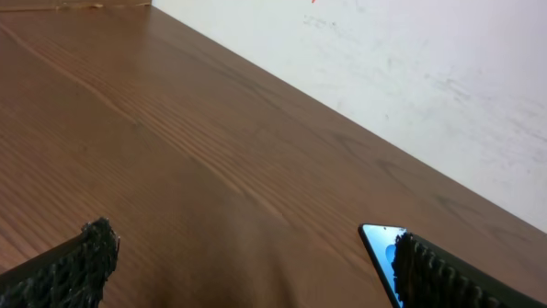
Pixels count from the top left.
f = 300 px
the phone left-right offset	right 145 mm
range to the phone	351 mm
